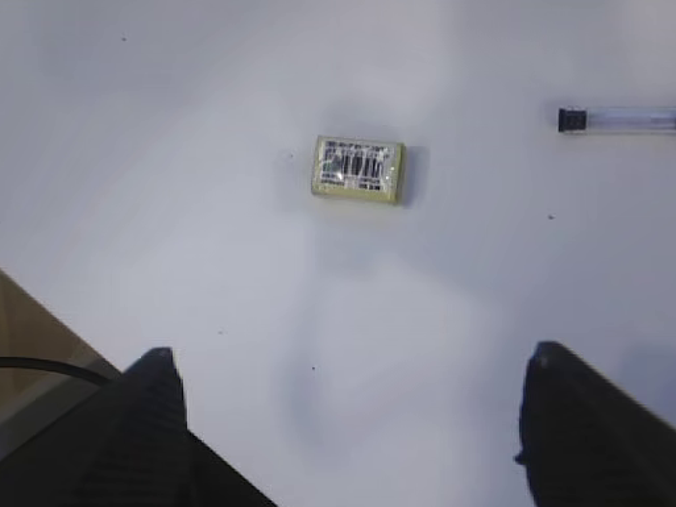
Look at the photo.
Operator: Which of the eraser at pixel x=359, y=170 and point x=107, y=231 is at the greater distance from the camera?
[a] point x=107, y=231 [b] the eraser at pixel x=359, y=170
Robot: [a]
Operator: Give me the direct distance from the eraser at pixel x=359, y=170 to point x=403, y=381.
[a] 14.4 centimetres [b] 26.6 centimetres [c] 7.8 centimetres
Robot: [c]
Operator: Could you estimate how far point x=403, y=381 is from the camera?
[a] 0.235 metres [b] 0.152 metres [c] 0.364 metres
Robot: [a]
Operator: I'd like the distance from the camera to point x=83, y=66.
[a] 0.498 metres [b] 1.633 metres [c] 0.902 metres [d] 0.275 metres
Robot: [d]
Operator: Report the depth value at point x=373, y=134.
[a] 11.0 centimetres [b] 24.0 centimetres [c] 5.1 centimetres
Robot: [b]
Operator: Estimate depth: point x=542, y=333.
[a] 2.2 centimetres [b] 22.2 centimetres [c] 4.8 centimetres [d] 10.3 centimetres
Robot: [b]
